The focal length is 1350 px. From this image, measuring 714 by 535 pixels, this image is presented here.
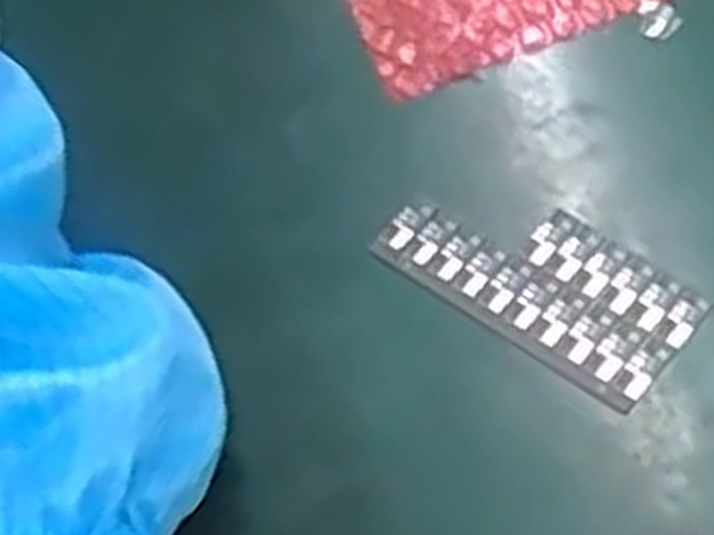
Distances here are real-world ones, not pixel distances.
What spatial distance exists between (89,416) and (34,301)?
1.44 inches

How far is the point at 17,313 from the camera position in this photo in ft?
1.169

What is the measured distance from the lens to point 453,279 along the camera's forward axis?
0.404 metres

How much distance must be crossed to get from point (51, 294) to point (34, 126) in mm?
78

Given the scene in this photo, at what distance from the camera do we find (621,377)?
14.55 inches

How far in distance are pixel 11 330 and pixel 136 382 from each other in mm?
41

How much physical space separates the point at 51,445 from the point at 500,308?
0.132 meters

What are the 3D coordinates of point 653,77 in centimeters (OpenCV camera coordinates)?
(14.7, -9.5, 65.7)

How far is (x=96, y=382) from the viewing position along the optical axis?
333mm

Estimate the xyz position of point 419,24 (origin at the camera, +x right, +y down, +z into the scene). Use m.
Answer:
(0.022, -0.082, 0.461)

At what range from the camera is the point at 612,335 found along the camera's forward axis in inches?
14.80

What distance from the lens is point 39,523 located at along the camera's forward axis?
333mm

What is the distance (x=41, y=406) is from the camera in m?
0.332

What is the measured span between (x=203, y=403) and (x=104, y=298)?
3.8 cm

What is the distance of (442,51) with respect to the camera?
0.448m

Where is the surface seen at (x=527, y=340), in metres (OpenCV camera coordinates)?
(0.049, 0.021, 0.384)

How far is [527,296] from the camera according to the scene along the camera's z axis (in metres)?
0.391
